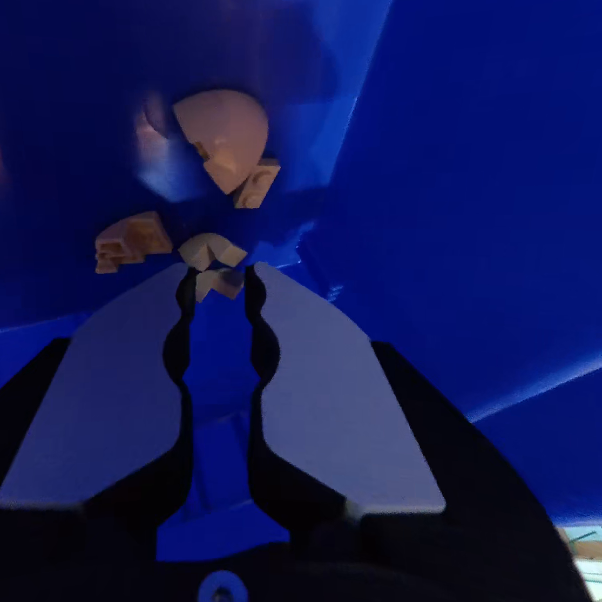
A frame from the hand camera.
Is the blue bin at pixel 544,62 farther from the camera than point 229,272, or is it the other way around? Reply in plain English. It would be point 229,272.
Is point 166,199 farther from the camera than point 231,462, or is it the other way around? Reply in plain English. It would be point 231,462.
Is the small tan curved brick at pixel 216,282 farther from the camera than point 169,169, or is it the other way around? Reply in plain English. It would be the small tan curved brick at pixel 216,282.
